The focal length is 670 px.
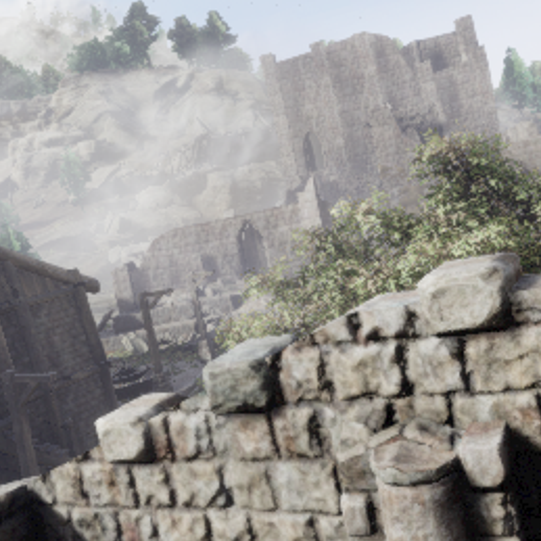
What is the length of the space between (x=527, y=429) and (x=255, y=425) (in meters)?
2.31

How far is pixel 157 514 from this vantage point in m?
6.72

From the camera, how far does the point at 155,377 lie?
96.5 ft

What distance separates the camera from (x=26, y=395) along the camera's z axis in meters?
16.8

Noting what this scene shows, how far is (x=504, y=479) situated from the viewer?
457 centimetres

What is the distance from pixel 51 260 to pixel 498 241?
75978mm

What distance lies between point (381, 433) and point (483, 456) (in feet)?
2.85

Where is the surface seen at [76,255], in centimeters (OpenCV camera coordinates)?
(-2281, -192, 8150)

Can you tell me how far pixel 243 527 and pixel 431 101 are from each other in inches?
2331

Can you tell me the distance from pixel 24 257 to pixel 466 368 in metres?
19.7

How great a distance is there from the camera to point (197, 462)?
20.8 feet

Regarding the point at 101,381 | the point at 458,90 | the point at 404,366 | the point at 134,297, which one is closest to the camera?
the point at 404,366

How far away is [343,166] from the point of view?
207 feet

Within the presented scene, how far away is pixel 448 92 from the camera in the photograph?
6040cm

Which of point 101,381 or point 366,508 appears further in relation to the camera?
point 101,381

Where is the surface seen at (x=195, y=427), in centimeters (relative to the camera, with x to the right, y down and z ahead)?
(-67, 143, 629)

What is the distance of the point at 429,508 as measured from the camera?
4.65 metres

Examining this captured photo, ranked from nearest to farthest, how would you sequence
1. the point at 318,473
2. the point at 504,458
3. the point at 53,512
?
the point at 504,458 → the point at 318,473 → the point at 53,512

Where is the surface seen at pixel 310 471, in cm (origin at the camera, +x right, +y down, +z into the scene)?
(36, 169, 575)

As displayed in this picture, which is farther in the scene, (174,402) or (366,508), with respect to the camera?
(174,402)

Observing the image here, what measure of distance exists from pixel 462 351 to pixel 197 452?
2.75 metres

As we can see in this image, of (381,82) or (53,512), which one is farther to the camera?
(381,82)

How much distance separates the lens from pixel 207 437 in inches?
246
